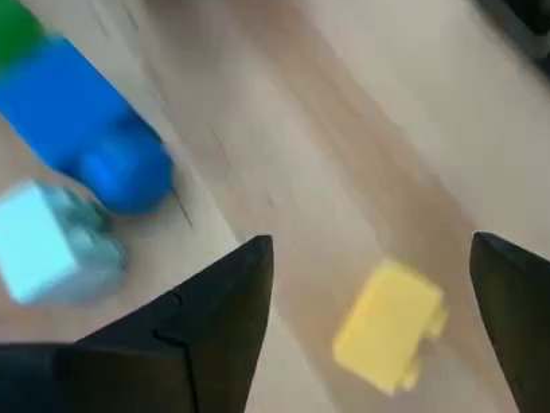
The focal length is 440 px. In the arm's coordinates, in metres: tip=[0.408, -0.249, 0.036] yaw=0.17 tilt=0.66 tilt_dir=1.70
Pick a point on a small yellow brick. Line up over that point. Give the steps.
Small yellow brick: at (389, 323)
Spot straight below the gripper: (360, 270)
Gap right in the picture ≈ 0.005 m
Gap up in the picture ≈ -0.017 m
Picture right, in the arm's axes = (cos(yaw), sin(yaw)) = (cos(0.17), sin(0.17)) = (0.986, 0.169)
Picture up, in the arm's axes = (-sin(yaw), cos(yaw)) = (-0.169, 0.986)
Move = gap right × picture right + gap up × picture up = 0.005 × (0.986, 0.169) + (-0.017) × (-0.169, 0.986) = (0.008, -0.016) m
New position = tip + move = (0.408, -0.249) + (0.008, -0.016) = (0.416, -0.265) m
Length of the move = √(0.008² + (-0.016)²) = 0.018 m
Lined up already (within 0.02 m)? 0.018 < 0.02, so yes
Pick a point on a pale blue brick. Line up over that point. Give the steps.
Pale blue brick: at (43, 241)
Spot straight below the gripper: (360, 270)
Gap right in the picture ≈ -0.095 m
Gap up in the picture ≈ 0.005 m
Picture right, in the arm's axes = (cos(yaw), sin(yaw)) = (cos(0.17), sin(0.17)) = (0.986, 0.169)
Picture up, in the arm's axes = (-sin(yaw), cos(yaw)) = (-0.169, 0.986)
Move = gap right × picture right + gap up × picture up = -0.095 × (0.986, 0.169) + 0.005 × (-0.169, 0.986) = (-0.095, -0.011) m
New position = tip + move = (0.408, -0.249) + (-0.095, -0.011) = (0.313, -0.260) m
Length of the move = √((-0.095)² + (-0.011)²) = 0.096 m
Lined up already (within 0.02 m)? 0.096 ≥ 0.02, so no
